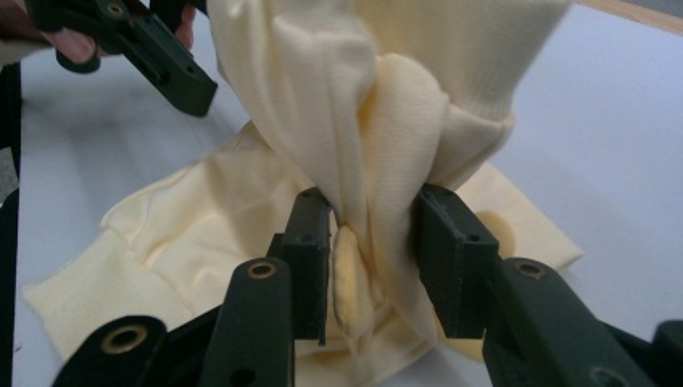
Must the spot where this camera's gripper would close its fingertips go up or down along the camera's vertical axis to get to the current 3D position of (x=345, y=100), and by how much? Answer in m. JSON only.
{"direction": "up", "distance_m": 0.029}

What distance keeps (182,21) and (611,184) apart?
0.264 metres

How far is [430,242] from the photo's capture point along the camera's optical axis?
0.087 m

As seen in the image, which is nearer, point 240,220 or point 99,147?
point 240,220

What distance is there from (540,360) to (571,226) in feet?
0.519

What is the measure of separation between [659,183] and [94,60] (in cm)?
34.2

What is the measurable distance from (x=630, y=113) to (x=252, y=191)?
261mm

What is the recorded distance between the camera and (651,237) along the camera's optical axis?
175 mm

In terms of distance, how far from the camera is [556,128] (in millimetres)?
234

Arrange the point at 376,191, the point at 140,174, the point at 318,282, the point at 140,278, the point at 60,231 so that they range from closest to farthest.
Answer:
the point at 318,282, the point at 376,191, the point at 140,278, the point at 60,231, the point at 140,174

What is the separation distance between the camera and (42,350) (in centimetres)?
14.9

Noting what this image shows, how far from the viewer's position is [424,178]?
9.4 cm

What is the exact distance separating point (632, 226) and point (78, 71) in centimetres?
33.5

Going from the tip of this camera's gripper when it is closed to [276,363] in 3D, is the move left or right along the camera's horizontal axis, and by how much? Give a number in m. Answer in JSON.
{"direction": "left", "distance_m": 0.018}

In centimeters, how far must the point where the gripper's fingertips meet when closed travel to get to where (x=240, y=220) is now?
9.7

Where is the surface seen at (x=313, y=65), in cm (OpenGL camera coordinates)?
(-0.7, 3.0, -8.3)

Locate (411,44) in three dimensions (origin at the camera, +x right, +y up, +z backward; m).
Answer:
(0.018, 0.038, -0.088)

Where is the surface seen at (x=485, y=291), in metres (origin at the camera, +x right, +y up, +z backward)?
(0.030, -0.021, -0.073)

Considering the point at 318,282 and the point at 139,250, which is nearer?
the point at 318,282

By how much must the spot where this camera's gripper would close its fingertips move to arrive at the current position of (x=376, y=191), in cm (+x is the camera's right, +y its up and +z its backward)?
(0.1, 0.7, 1.9)

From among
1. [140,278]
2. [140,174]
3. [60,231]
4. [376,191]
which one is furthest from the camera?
[140,174]

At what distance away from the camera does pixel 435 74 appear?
0.290ft

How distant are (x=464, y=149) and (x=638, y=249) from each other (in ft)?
0.463

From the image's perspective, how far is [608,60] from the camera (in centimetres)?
28.7

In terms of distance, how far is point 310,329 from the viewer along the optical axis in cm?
7.5

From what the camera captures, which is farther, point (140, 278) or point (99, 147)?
point (99, 147)

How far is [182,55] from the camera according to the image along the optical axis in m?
0.151
